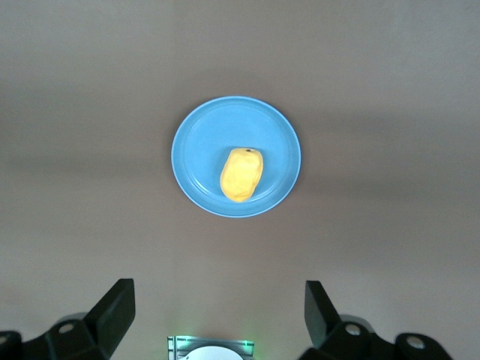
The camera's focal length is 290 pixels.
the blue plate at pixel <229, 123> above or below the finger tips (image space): Above
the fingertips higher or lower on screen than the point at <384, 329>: Higher
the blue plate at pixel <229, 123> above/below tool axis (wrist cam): Up by 11.4 cm
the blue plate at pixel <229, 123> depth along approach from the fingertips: 28.7 cm
